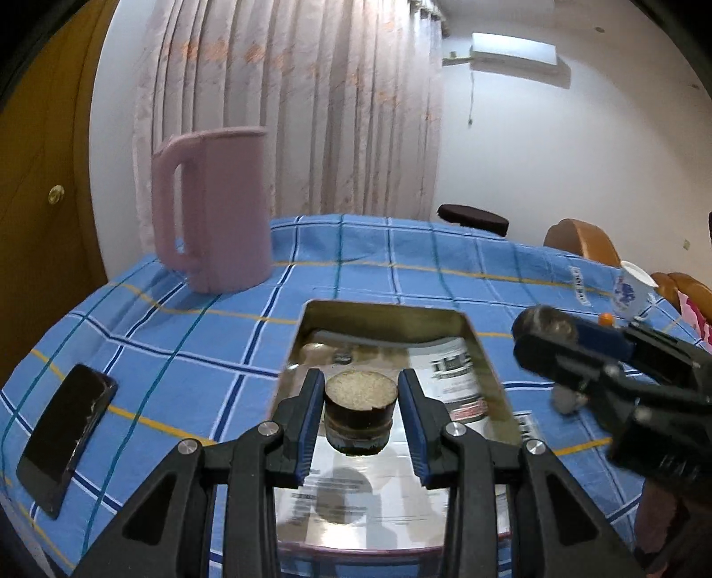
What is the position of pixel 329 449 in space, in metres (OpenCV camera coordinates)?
(-0.019, 0.095, 0.164)

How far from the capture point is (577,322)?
0.383 feet

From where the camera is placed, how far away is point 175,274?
340mm

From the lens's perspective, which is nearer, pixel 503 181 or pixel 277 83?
pixel 277 83

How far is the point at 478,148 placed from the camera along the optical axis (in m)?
2.108

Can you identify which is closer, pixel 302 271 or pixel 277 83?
pixel 302 271

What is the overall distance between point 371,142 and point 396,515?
5.730 ft

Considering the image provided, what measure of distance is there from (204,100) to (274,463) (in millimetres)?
1043

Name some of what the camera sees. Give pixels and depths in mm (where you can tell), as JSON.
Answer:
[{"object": "black phone", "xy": [67, 436]}, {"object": "shiny metal tray", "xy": [383, 311], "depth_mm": 249}, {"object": "dark fruit", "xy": [543, 325], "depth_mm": 108}, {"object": "blue checked tablecloth", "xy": [401, 258], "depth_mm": 427}, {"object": "white cup", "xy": [632, 289]}, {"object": "tall pink pitcher", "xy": [214, 209], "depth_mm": 282}]

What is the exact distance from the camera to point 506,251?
0.429 m

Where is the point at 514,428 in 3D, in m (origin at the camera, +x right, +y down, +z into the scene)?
(0.097, 0.077, 0.139)

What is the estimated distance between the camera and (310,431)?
8.3 cm

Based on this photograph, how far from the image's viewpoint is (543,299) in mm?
376

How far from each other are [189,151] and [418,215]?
7.667 feet

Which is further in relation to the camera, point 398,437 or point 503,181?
point 503,181

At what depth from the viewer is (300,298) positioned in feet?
1.090

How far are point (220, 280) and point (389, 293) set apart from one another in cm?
22.3

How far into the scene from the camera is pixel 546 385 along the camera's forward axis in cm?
21.8
